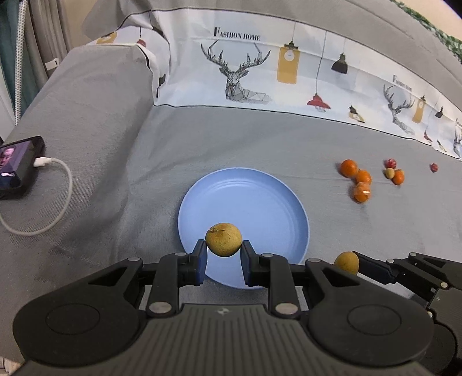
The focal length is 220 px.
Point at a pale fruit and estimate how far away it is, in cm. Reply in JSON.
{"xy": [223, 238], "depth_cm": 13.8}
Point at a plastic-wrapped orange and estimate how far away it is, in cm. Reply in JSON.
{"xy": [361, 193], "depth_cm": 36.7}
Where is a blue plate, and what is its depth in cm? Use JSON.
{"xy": [249, 199], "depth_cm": 35.2}
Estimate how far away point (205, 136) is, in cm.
43.2
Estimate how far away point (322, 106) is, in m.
0.554
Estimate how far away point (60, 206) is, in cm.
15.9
